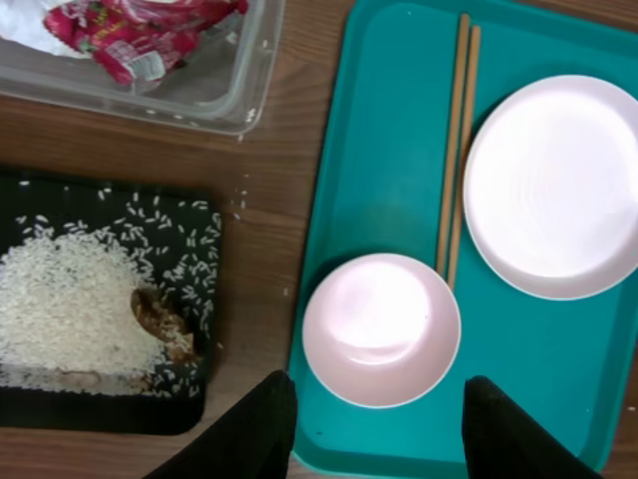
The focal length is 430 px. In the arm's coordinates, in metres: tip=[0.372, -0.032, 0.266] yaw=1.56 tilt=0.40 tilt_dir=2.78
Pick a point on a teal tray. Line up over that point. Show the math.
Teal tray: pixel (380, 159)
Spot straight below the gripper: (335, 254)
Error right in the picture ≈ 0.037 m
Error up in the picture ≈ 0.078 m
Picture right, in the arm's axes = (cos(yaw), sin(yaw)) = (cos(1.56), sin(1.56)) = (0.011, 1.000)
Picture up, in the arm's axes = (-sin(yaw), cos(yaw)) = (-1.000, 0.011)
Move = error right × picture right + error up × picture up = 0.037 × (0.011, 1.000) + 0.078 × (-1.000, 0.011) = (-0.078, 0.038) m
New position = tip + move = (0.372, -0.032) + (-0.078, 0.038) = (0.294, 0.006) m
Distance to move = √((-0.078)² + 0.038²) = 0.087 m
Lined up before the move (within 0.02 m)? 0.087 ≥ 0.02, so no
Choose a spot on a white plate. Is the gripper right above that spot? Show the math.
White plate: pixel (566, 185)
Spot straight below the gripper: (335, 254)
Error right in the picture ≈ 0.200 m
Error up in the picture ≈ 0.059 m
Picture right, in the arm's axes = (cos(yaw), sin(yaw)) = (cos(1.56), sin(1.56)) = (0.011, 1.000)
Picture up, in the arm's axes = (-sin(yaw), cos(yaw)) = (-1.000, 0.011)
Move = error right × picture right + error up × picture up = 0.200 × (0.011, 1.000) + 0.059 × (-1.000, 0.011) = (-0.057, 0.201) m
New position = tip + move = (0.372, -0.032) + (-0.057, 0.201) = (0.315, 0.169) m
Distance to move = √((-0.057)² + 0.201²) = 0.209 m
Lined up (within 0.02 m)? 0.209 ≥ 0.02, so no
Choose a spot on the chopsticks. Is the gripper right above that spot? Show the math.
Chopsticks: pixel (457, 133)
Spot straight below the gripper: (335, 254)
Error right in the picture ≈ 0.102 m
Error up in the picture ≈ 0.101 m
Picture right, in the arm's axes = (cos(yaw), sin(yaw)) = (cos(1.56), sin(1.56)) = (0.011, 1.000)
Picture up, in the arm's axes = (-sin(yaw), cos(yaw)) = (-1.000, 0.011)
Move = error right × picture right + error up × picture up = 0.102 × (0.011, 1.000) + 0.101 × (-1.000, 0.011) = (-0.100, 0.103) m
New position = tip + move = (0.372, -0.032) + (-0.100, 0.103) = (0.272, 0.071) m
Distance to move = √((-0.100)² + 0.103²) = 0.144 m
Lined up (within 0.02 m)? 0.144 ≥ 0.02, so no
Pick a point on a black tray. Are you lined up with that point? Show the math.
Black tray: pixel (88, 200)
Spot straight below the gripper: (335, 254)
Error right in the picture ≈ -0.190 m
Error up in the picture ≈ 0.043 m
Picture right, in the arm's axes = (cos(yaw), sin(yaw)) = (cos(1.56), sin(1.56)) = (0.011, 1.000)
Picture up, in the arm's axes = (-sin(yaw), cos(yaw)) = (-1.000, 0.011)
Move = error right × picture right + error up × picture up = -0.190 × (0.011, 1.000) + 0.043 × (-1.000, 0.011) = (-0.045, -0.190) m
New position = tip + move = (0.372, -0.032) + (-0.045, -0.190) = (0.327, -0.222) m
Distance to move = √((-0.045)² + (-0.190)²) = 0.195 m
Lined up (within 0.02 m)? 0.195 ≥ 0.02, so no
